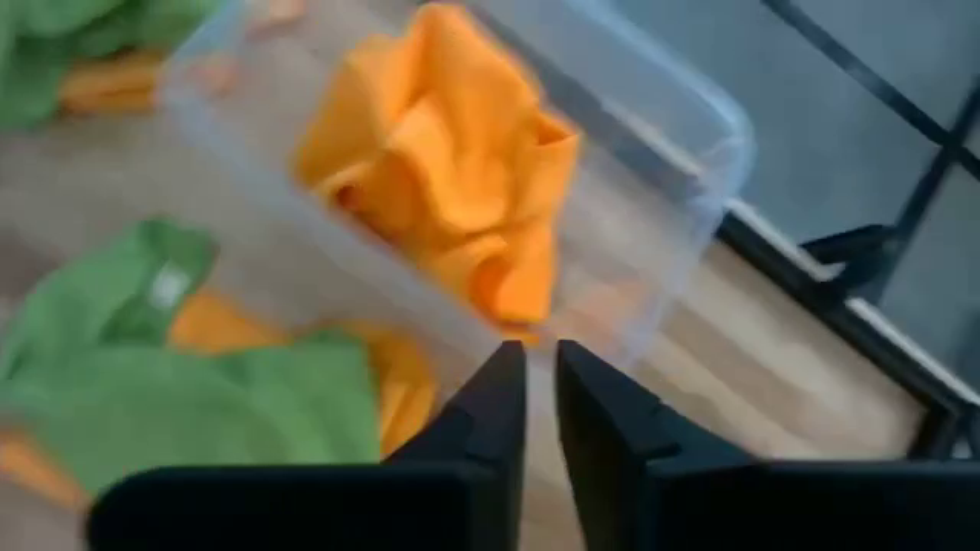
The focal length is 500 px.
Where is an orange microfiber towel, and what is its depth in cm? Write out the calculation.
Position in the image: (437, 153)
Edges: (338, 67), (555, 219)
Apparent size = sqrt((555 - 338)^2 + (219 - 67)^2) = 265 px
Physical size ≈ 16.2 cm
Distance = focal length * physical size / apparent size = 500 * 16.2 / 265 = 30.6 cm
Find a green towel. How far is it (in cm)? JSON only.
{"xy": [133, 406], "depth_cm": 29.3}
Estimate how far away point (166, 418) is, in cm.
29.7
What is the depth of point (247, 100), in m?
0.372
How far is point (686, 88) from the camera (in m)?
0.267
